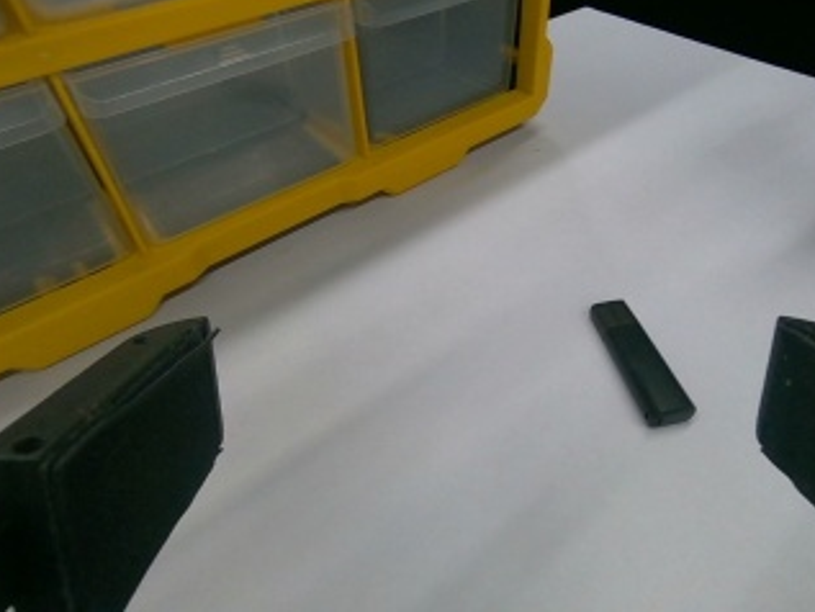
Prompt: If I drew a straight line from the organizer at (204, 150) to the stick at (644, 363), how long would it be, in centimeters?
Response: 20.6 centimeters

